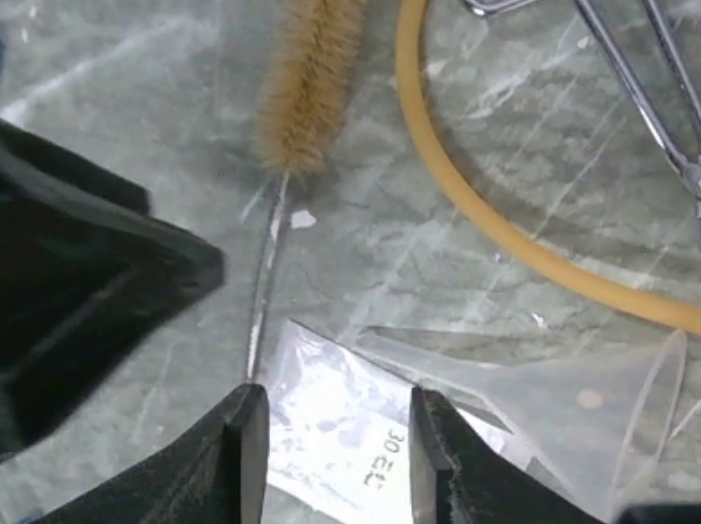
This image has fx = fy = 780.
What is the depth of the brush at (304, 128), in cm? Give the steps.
Real span: about 2.6 cm
Edges: (259, 116), (334, 136)
Span in the image = sqrt((334 - 259)^2 + (136 - 116)^2) = 78 px
Depth = focal length * real span / span in the image = 780 * 2.6 / 78 = 26.0 cm
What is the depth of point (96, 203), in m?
0.176
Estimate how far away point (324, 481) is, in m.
0.282
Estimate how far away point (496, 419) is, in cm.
26.2
